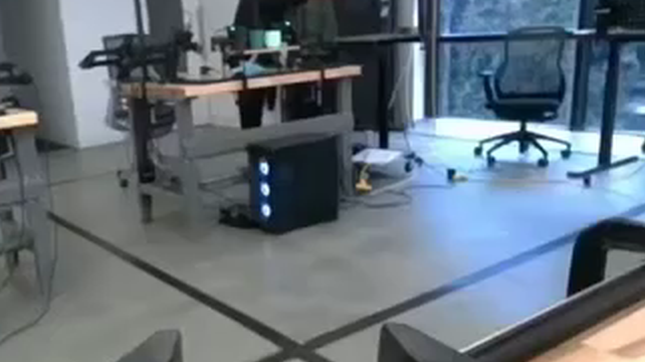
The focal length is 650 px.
### Depth to pixel 242,258, please.
A. 10.5 ft B. 21.0 ft
A

### Depth to pixel 639,173, please.
A. 32.2 ft B. 7.0 ft C. 69.4 ft D. 15.0 ft
D

### Depth to pixel 71,312, please.
A. 5.8 ft B. 8.6 ft C. 3.9 ft
B

### Depth to pixel 238,91, please.
A. 45.2 ft B. 22.3 ft C. 11.0 ft D. 5.5 ft
C

### Depth to pixel 29,290, please.
A. 5.8 ft B. 9.5 ft
B

### Depth to pixel 625,194, please.
A. 13.4 ft B. 8.8 ft C. 20.5 ft
A

### How far is pixel 242,258 away from pixel 29,290?
A. 7.1 ft B. 3.4 ft C. 1.6 ft
B

### depth from camera for pixel 296,326
A. 4.1 ft B. 8.1 ft
B

